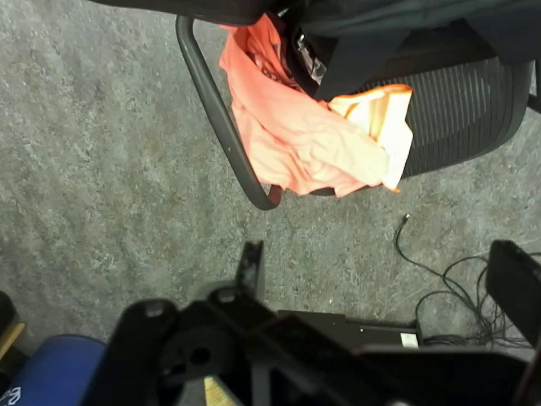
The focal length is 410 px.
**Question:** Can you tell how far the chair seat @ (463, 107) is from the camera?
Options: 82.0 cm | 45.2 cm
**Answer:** 82.0 cm

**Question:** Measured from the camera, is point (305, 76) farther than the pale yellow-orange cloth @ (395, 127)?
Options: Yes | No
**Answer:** No

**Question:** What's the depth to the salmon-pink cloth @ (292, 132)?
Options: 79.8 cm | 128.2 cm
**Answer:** 79.8 cm

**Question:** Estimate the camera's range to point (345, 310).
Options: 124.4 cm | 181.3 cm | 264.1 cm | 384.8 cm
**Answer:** 181.3 cm

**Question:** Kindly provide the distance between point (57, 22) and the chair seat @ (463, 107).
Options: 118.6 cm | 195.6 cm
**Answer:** 118.6 cm

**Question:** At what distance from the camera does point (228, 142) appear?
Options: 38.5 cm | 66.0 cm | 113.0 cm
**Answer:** 66.0 cm

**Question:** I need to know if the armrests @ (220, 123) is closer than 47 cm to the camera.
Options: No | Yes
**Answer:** No

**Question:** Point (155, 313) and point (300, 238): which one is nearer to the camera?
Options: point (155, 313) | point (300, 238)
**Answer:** point (155, 313)

